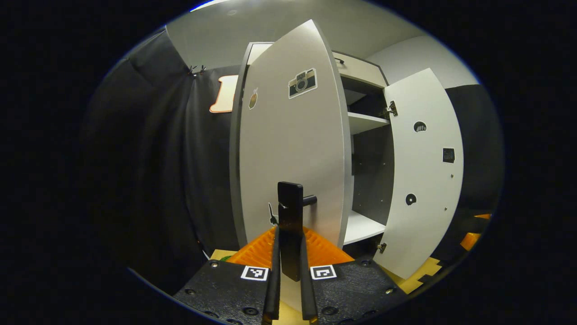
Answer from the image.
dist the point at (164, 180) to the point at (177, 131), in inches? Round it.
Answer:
About 5 inches.
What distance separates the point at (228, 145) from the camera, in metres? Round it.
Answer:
About 0.31 metres.
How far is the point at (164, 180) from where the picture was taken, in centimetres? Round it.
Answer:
About 22 centimetres.
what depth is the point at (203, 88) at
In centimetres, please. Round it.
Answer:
About 29 centimetres.
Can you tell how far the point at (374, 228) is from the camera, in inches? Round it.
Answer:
About 7 inches.
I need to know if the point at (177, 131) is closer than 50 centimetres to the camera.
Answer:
Yes.
